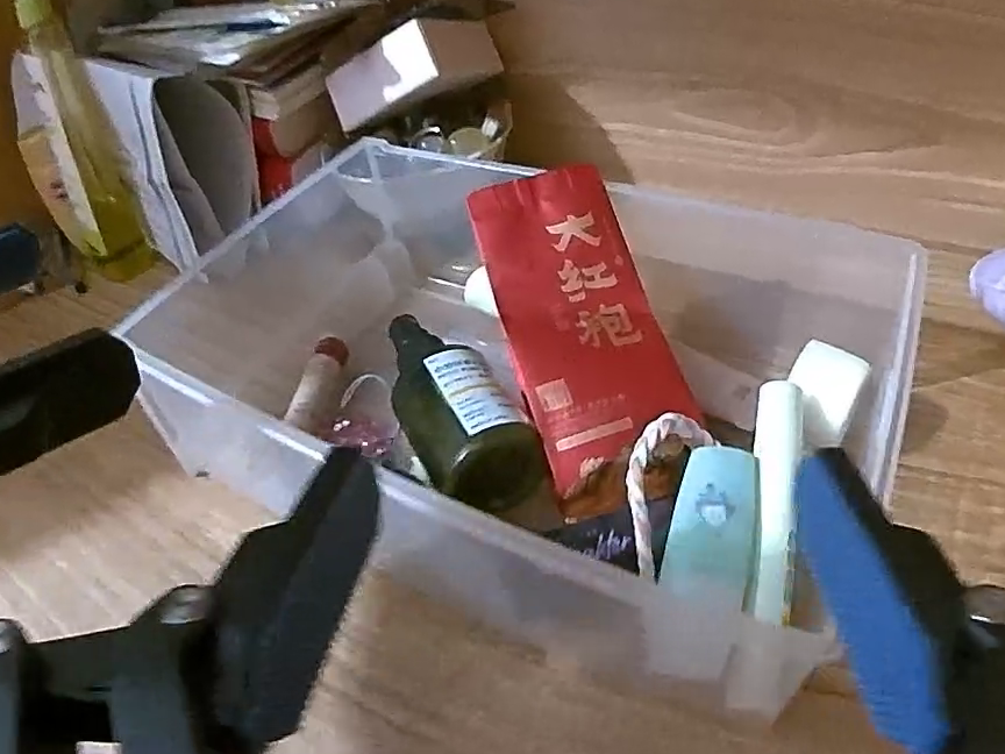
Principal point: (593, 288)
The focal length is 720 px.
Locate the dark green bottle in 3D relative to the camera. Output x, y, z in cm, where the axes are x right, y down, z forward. [-3.4, 5.3, 22.5]
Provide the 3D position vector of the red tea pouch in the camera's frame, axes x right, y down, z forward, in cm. [0.3, 2.7, 25.2]
